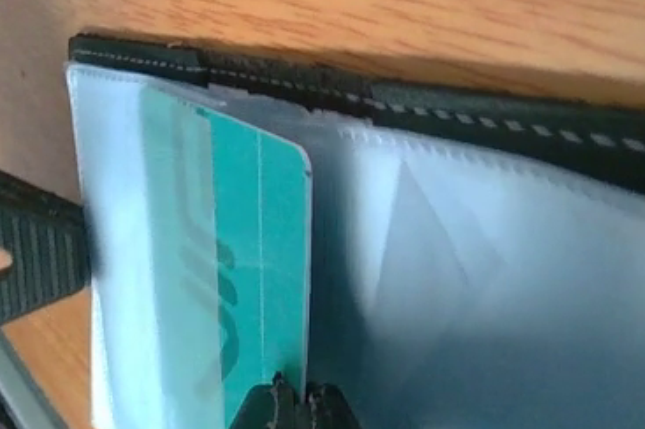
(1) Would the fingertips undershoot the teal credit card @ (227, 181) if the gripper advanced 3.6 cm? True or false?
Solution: False
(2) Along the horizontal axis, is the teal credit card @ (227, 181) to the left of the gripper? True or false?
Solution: True
